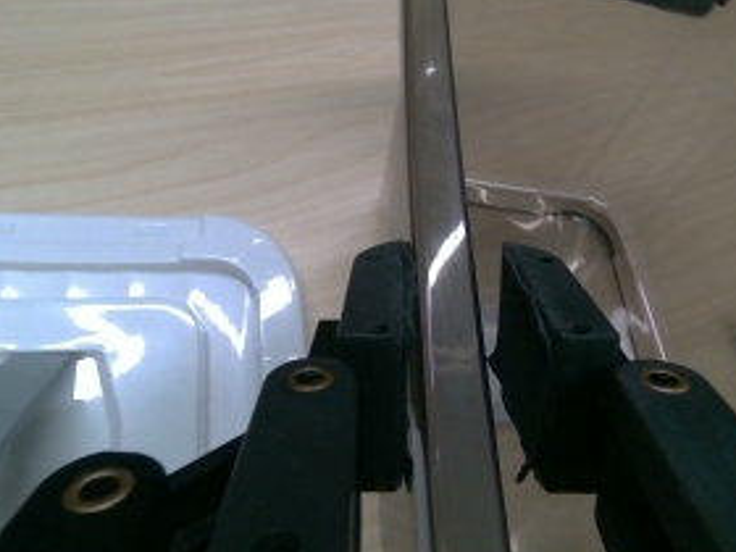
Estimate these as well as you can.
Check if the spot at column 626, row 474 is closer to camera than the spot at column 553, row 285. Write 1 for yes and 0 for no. 1
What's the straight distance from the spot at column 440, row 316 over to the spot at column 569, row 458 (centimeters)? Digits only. 3
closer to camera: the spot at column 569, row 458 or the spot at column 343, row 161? spot at column 569, row 458
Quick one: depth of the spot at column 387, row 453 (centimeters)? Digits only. 8
